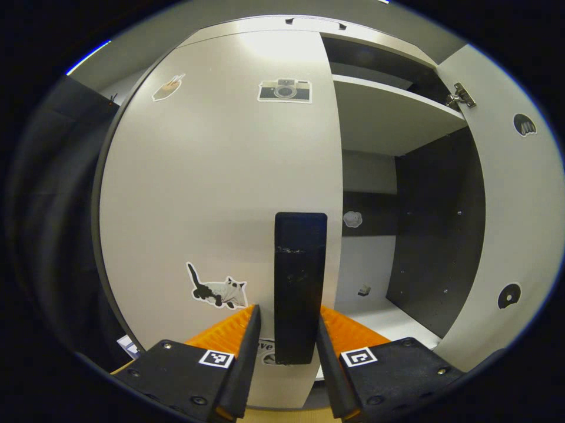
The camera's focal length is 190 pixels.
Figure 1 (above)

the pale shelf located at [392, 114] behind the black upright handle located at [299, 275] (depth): 11.7 centimetres.
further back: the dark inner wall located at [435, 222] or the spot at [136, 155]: The dark inner wall located at [435, 222].
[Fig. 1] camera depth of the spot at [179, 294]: 14.3 centimetres.
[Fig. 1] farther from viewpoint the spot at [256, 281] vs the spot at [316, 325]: The spot at [256, 281].
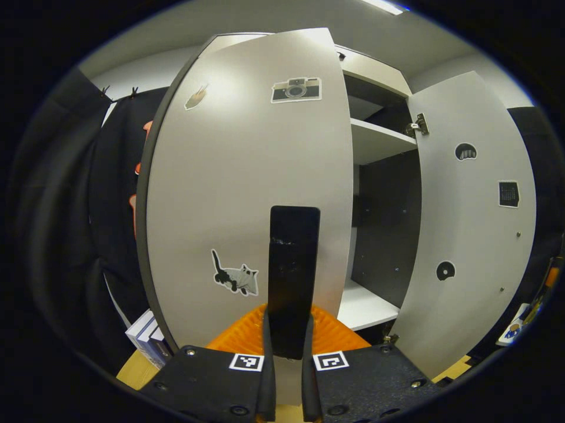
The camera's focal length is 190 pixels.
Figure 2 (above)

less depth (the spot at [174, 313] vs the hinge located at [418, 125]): The spot at [174, 313].
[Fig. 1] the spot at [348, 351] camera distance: 6.4 centimetres.
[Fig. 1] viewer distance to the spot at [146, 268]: 14.3 centimetres.
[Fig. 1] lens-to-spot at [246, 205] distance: 14.5 centimetres.
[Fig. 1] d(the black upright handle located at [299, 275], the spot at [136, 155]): 20.0 centimetres.
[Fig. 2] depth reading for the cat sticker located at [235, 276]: 17.7 centimetres.
